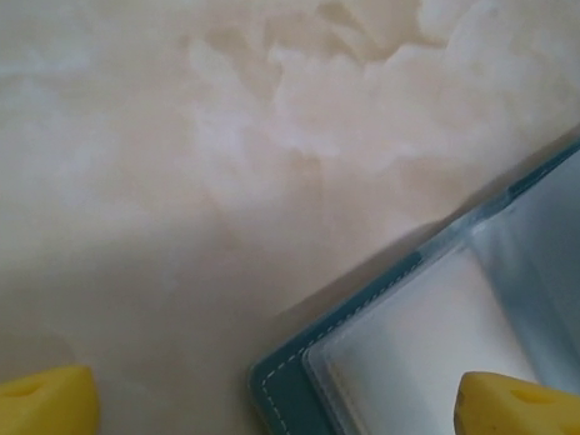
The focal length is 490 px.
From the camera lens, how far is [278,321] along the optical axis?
0.12 meters

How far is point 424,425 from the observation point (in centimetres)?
12.8

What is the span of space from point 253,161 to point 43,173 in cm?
4.7

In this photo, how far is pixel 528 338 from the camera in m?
0.15

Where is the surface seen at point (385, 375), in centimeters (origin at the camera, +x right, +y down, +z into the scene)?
(2.4, 4.0, 12.5)

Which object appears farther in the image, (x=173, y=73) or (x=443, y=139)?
(x=443, y=139)

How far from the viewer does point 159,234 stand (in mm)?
107

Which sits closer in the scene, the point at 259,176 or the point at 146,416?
the point at 146,416

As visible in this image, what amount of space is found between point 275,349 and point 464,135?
0.09 meters

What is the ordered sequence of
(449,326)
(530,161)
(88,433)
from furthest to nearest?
(530,161)
(449,326)
(88,433)

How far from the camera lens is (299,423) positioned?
11.0 cm

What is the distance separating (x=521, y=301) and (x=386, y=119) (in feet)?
0.23

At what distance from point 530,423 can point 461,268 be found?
0.244 feet

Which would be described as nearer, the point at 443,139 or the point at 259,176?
the point at 259,176

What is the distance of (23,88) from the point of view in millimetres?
100

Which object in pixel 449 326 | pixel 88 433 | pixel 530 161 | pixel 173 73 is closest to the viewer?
pixel 88 433

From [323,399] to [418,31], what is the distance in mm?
112

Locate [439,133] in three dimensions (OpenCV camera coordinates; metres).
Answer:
(0.045, -0.025, 0.150)

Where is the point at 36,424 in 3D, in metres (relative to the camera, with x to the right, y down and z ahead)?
(-0.038, 0.031, 0.072)

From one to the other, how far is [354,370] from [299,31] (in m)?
0.09

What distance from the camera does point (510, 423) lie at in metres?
0.08

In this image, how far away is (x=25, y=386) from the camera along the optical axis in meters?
0.08

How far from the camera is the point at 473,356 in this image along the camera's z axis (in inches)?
5.46
